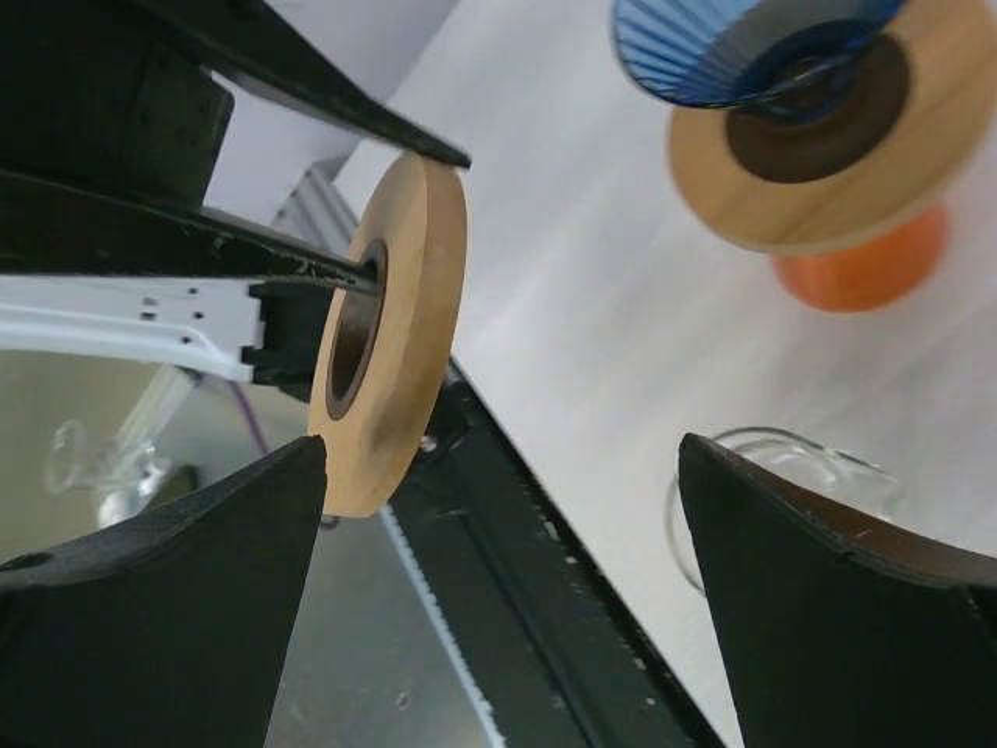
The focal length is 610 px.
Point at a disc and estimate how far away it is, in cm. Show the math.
Location: (385, 343)
Edges: (339, 515), (435, 163)
Span in the image = sqrt((435 - 339)^2 + (515 - 163)^2) = 365 px
Actual span: about 10.7 cm
Depth = focal length * actual span / span in the image = 610 * 10.7 / 365 = 17.9 cm
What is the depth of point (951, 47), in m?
0.214
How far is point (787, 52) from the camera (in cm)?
24.3
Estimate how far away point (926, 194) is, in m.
0.212
